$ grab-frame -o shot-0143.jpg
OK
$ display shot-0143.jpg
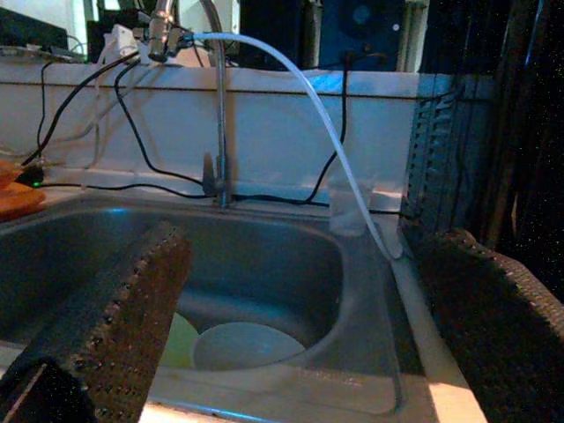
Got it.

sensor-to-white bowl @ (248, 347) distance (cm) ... 49.1
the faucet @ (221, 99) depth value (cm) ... 57.3
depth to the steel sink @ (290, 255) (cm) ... 55.8
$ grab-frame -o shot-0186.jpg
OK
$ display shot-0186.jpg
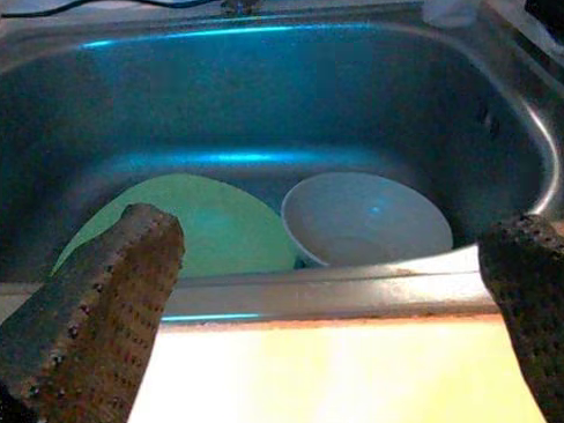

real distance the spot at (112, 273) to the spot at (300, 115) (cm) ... 48.5
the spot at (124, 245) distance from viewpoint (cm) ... 7.8
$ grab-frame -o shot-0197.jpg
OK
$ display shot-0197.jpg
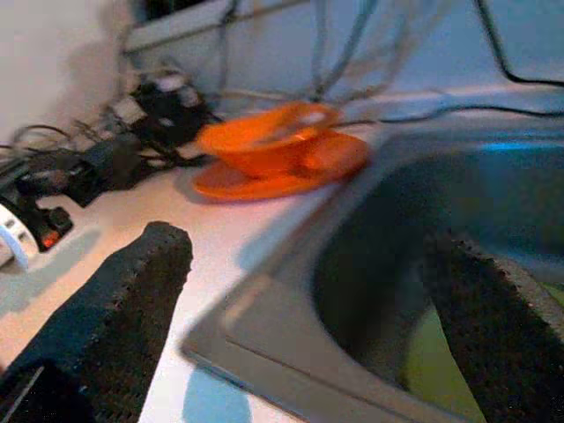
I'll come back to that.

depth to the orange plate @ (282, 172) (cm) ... 43.8
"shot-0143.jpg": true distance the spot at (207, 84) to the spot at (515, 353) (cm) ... 61.4
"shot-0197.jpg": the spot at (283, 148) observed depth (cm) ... 39.6
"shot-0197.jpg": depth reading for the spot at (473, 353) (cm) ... 8.0
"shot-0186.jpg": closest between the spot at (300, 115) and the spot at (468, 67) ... spot at (468, 67)
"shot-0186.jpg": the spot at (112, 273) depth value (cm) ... 7.2
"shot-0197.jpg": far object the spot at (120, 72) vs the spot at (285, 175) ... spot at (120, 72)
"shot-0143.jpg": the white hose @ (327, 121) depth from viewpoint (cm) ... 31.9
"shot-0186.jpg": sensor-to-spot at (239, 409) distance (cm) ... 17.0
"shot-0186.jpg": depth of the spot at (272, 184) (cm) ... 53.5
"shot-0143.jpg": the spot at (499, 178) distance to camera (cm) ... 22.2
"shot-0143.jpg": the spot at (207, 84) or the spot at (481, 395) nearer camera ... spot at (481, 395)
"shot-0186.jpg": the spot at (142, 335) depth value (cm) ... 8.3
